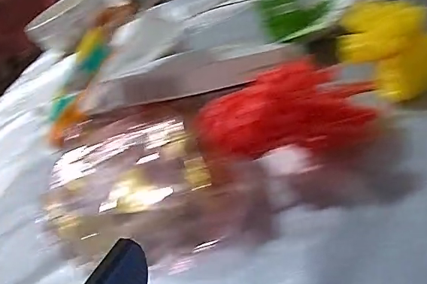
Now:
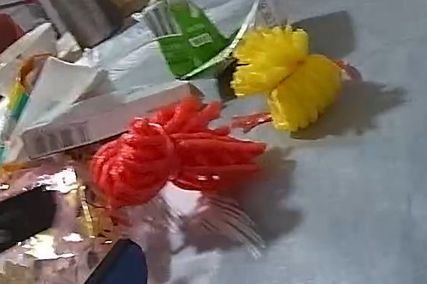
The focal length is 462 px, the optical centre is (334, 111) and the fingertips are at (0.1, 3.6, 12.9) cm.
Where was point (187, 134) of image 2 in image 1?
[305, 94]
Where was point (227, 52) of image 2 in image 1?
[328, 21]
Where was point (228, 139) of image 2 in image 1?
[342, 102]
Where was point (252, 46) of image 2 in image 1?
[368, 16]
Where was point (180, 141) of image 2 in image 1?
[298, 100]
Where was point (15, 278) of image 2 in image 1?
[92, 232]
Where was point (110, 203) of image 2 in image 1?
[221, 156]
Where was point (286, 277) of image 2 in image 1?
[405, 238]
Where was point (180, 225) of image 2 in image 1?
[286, 184]
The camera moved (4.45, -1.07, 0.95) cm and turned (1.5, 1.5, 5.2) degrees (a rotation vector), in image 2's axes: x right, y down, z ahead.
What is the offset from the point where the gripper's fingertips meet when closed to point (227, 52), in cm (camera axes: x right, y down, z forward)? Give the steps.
Match in image 1: (328, 21)
Lens distortion: small
Corrected for the turn = (328, 21) rotated by (-1.5, -1.5, -5.2) degrees = (308, 35)
Parallax in x = 308 − 227 = 81 px
Pixels from centre = 308 − 334 = -26 px
Depth = (focal length × move right − pixels from centre × move ahead) / parallax = (462 × 4.45 − (-26) × 0.95) / 81 = (2055.9 − (-24.7)) / 81 = 2080.6 / 81 = 25.7 cm
Right of the camera ≈ -6.1 cm
Down from the camera ≈ -3.4 cm
From the fingertips = (right, down, depth) − fingertips = (-6.1, -3.4, 25.7) − (0.1, 3.6, 12.9) = (-6.2, -7.0, 12.8) cm
Between the fingers? no
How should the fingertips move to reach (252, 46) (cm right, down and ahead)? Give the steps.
Match in image 1: (368, 16)
Lens distortion: small
Corrected for the turn = (368, 16) rotated by (-1.5, -1.5, -5.2) degrees = (348, 27)
Parallax in x = 348 − 252 = 96 px
Pixels from centre = 348 − 334 = 14 px
Depth = (focal length × move right − pixels from centre × move ahead) / parallax = (462 × 4.45 − 14 × 0.95) / 96 = (2055.9 − 13.3) / 96 = 2042.6 / 96 = 21.3 cm
Right of the camera = (x − centre x) × depth / focal length = (252 − 334) × 21.3 / 462 = -3.8 cm
Down from the camera = (y − centre y) × depth / focal length = (46 − 111) × 21.3 / 462 = -3.0 cm
From the fingertips = (right, down, depth) − fingertips = (-3.8, -3.0, 21.3) − (0.1, 3.6, 12.9) = (-3.9, -6.6, 8.4) cm
Between the fingers? no
